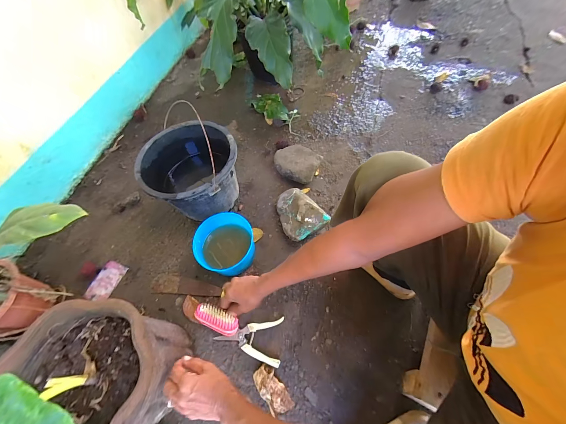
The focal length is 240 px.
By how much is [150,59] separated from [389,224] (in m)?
1.28

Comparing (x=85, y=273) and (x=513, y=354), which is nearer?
(x=513, y=354)

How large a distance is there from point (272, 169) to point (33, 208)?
64.0cm

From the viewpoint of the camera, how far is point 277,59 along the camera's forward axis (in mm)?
748

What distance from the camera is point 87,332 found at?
451mm

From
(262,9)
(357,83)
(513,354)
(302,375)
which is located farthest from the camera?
(357,83)

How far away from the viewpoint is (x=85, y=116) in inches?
34.90

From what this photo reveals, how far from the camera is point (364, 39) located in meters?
1.28

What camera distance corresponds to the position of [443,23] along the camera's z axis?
1.29 metres

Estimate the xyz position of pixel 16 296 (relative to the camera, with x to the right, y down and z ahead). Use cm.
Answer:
(-64.0, 20.3, 58.5)

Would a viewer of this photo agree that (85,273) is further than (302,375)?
Yes

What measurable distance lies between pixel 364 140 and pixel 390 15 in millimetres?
951

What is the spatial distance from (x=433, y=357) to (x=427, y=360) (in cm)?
1.4

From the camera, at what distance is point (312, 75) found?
45.27 inches

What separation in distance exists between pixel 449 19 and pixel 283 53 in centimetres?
121.0

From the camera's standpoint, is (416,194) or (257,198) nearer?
(416,194)

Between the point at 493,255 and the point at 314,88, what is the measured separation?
0.99m

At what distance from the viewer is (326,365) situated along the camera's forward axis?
58.7 centimetres

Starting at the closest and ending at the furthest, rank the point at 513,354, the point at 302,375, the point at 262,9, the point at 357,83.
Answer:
the point at 513,354
the point at 302,375
the point at 262,9
the point at 357,83

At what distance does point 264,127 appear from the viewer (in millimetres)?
1001

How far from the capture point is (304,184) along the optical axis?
2.747ft

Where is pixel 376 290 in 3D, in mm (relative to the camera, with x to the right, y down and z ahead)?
(257, 216, 671)

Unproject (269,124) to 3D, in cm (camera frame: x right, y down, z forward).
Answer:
(-5.5, -36.4, 101.9)
